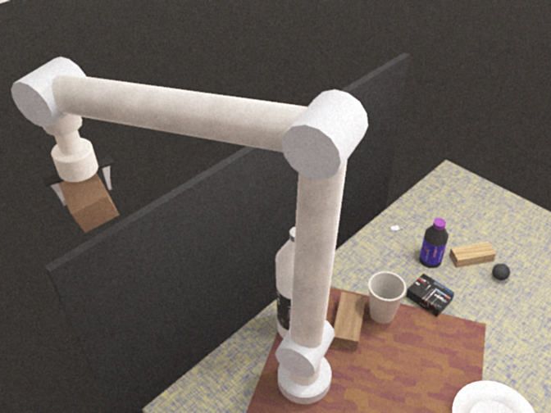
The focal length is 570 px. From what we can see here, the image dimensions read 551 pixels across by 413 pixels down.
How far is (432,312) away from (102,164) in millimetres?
809

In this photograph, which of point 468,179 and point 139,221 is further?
point 468,179

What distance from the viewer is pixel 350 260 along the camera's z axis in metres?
1.463

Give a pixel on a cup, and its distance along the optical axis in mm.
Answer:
(385,290), 1328 mm

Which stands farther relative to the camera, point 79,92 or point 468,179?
point 468,179

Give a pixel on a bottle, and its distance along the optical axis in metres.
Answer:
(434,244), 1.380 metres

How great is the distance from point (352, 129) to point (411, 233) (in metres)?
0.853

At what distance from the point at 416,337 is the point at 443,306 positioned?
0.331 feet

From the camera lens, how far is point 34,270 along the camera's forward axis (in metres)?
2.573

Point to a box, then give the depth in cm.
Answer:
(430,294), 133.7 cm

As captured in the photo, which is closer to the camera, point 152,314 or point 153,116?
point 153,116

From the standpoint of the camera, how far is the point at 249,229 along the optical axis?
4.938 feet

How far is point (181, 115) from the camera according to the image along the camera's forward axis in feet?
2.731

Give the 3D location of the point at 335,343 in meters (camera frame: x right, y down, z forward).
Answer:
(0.135, 0.307, 1.270)

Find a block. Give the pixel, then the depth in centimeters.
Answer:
(471, 255), 142.8 centimeters

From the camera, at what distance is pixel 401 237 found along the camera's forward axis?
152.1cm

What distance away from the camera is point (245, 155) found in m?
1.341

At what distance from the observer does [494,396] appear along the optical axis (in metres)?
1.168

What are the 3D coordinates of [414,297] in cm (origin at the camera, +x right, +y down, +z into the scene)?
(33.2, 21.6, 134.7)

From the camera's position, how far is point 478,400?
3.821ft

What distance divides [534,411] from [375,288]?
1.346ft
